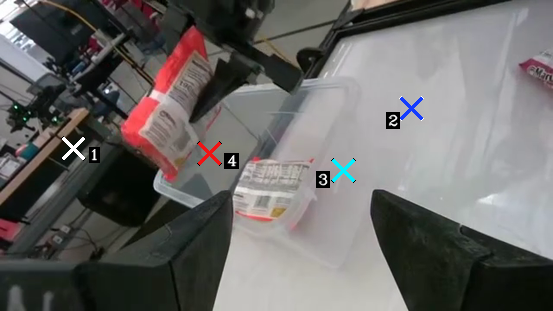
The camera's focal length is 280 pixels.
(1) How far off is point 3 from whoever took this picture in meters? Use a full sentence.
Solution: The distance between the lens and point 3 is 0.421 meters.
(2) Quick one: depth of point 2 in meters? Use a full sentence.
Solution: The image puts point 2 at a depth of 0.424 meters.
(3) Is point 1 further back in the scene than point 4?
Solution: yes
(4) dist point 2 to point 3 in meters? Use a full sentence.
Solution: The vector from point 2 to point 3 has a length of 0.141 meters.
